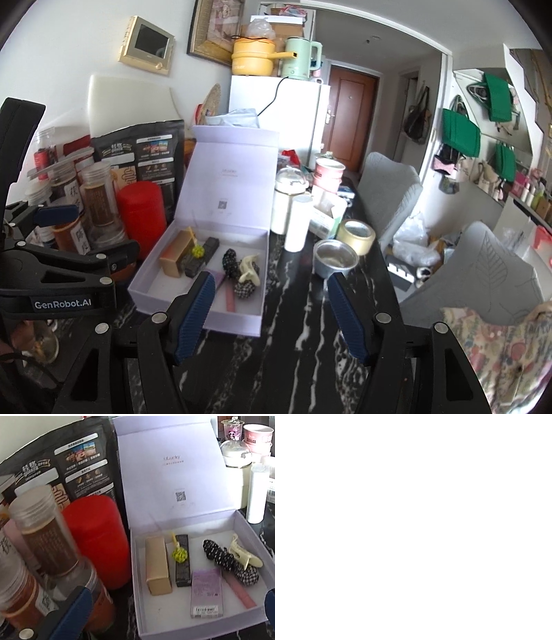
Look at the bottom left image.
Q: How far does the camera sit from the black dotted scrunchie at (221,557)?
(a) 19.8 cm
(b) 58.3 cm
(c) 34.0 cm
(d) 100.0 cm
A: c
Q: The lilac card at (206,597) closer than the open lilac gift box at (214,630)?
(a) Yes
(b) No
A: b
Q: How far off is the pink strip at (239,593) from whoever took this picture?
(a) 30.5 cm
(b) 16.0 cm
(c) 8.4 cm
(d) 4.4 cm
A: a
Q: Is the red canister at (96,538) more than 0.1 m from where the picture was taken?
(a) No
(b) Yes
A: b
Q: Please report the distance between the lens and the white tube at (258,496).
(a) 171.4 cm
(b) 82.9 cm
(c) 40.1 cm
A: c
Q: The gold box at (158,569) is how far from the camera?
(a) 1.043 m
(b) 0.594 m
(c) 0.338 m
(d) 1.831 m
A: c
